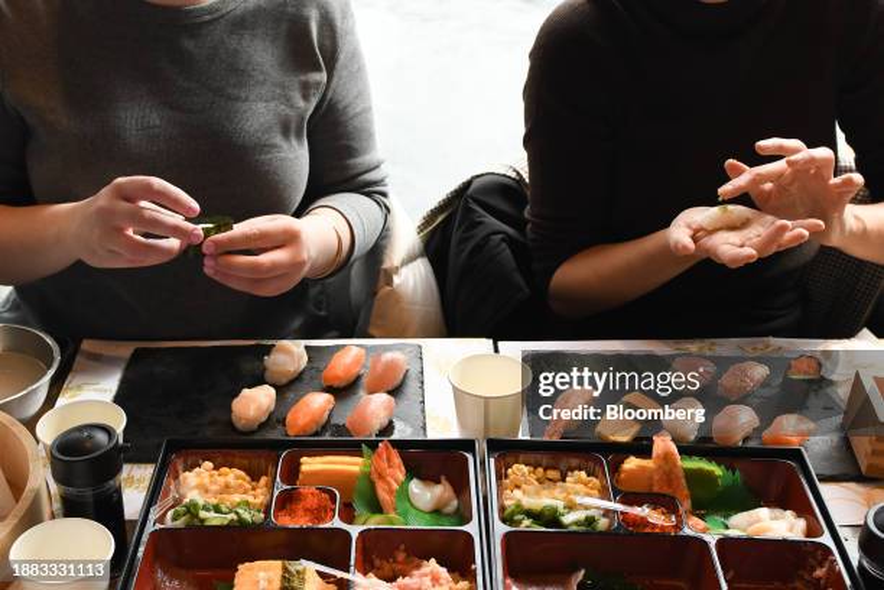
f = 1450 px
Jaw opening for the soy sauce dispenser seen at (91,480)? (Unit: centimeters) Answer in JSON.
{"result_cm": 5.1}
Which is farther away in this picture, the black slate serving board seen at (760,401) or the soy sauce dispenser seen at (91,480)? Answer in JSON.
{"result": "black slate serving board"}
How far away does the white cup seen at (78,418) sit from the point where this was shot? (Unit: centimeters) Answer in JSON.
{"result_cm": 123.5}
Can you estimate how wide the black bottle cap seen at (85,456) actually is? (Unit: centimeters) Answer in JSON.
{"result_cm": 5.5}
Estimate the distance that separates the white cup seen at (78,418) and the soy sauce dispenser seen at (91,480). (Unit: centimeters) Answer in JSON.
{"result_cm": 14.1}
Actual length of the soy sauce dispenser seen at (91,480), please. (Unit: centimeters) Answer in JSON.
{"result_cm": 11.7}
